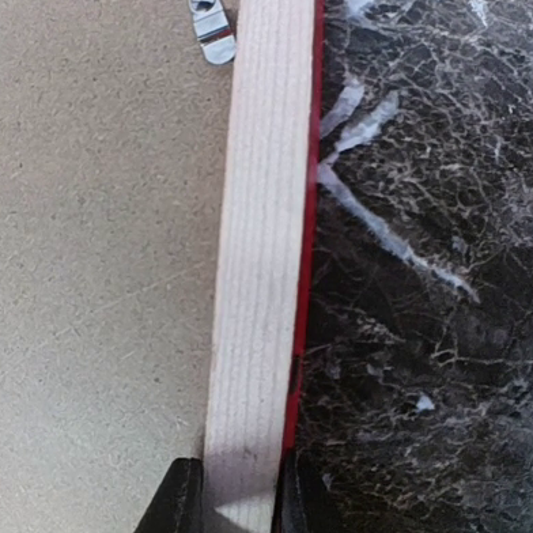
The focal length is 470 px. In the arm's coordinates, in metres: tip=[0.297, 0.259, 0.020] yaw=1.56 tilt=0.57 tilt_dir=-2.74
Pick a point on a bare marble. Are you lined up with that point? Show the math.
Bare marble: at (494, 419)
Where the gripper would land: (244, 470)
Offset right in the picture ≈ 0.057 m
Offset up in the picture ≈ 0.010 m
Picture right, in the arm's axes = (cos(yaw), sin(yaw)) = (cos(1.56), sin(1.56)) = (0.011, 1.000)
Picture up, in the arm's axes = (-sin(yaw), cos(yaw)) = (-1.000, 0.011)
Move = offset right · picture right + offset up · picture up = 0.057 · (0.011, 1.000) + 0.010 · (-1.000, 0.011) = (-0.009, 0.057) m
Target = tip + move = (0.297, 0.259) + (-0.009, 0.057) = (0.288, 0.316) m
Length of the move = √((-0.009)² + 0.057²) = 0.058 m
Lined up (within 0.02 m)? 0.058 ≥ 0.02, so no
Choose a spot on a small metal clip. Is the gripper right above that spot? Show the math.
Small metal clip: at (214, 29)
Where the gripper would land: (244, 470)
Offset right in the picture ≈ -0.006 m
Offset up in the picture ≈ 0.101 m
Picture right, in the arm's axes = (cos(yaw), sin(yaw)) = (cos(1.56), sin(1.56)) = (0.011, 1.000)
Picture up, in the arm's axes = (-sin(yaw), cos(yaw)) = (-1.000, 0.011)
Move = offset right · picture right + offset up · picture up = -0.006 · (0.011, 1.000) + 0.101 · (-1.000, 0.011) = (-0.101, -0.005) m
Target = tip + move = (0.297, 0.259) + (-0.101, -0.005) = (0.196, 0.254) m
Length of the move = √((-0.101)² + (-0.005)²) = 0.101 m
Lined up (within 0.02 m)? 0.101 ≥ 0.02, so no
